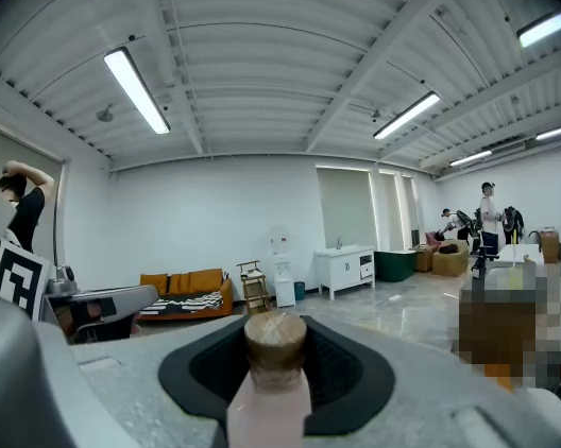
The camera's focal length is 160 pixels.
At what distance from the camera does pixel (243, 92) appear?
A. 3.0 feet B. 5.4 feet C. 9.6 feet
B

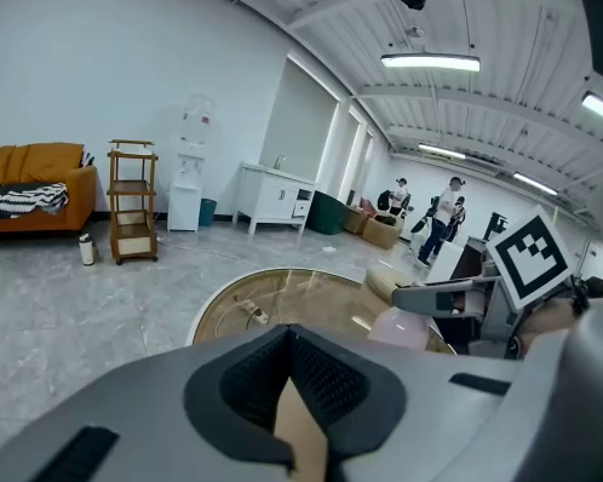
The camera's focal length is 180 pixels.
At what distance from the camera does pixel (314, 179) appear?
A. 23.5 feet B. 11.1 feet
B

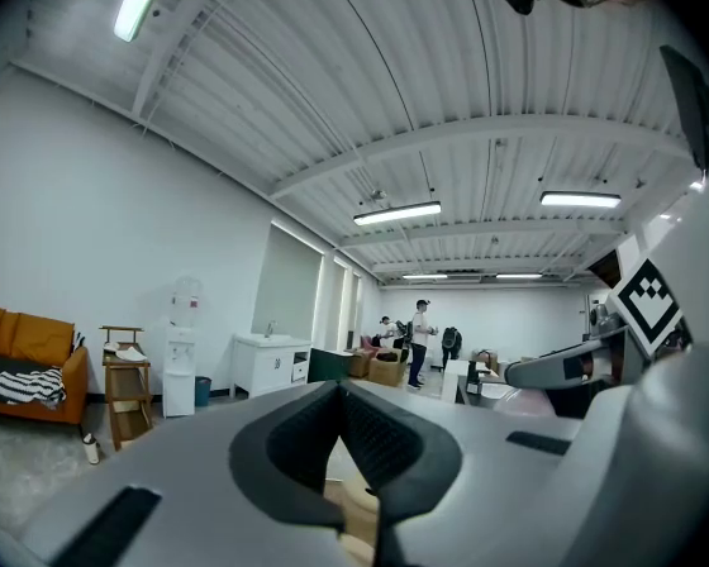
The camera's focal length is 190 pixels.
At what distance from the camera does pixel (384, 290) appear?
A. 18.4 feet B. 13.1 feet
A

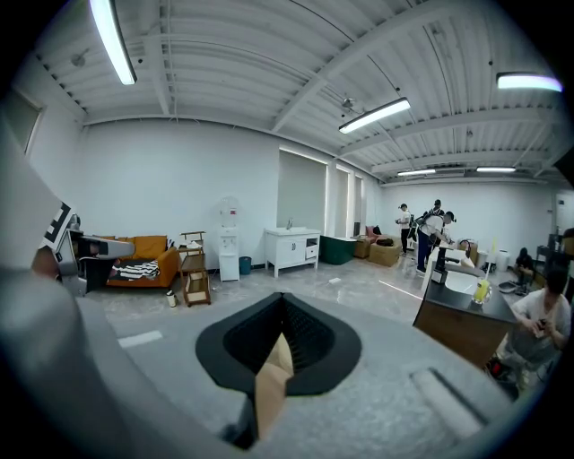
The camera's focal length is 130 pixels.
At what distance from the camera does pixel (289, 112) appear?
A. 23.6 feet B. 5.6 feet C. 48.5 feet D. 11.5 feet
B

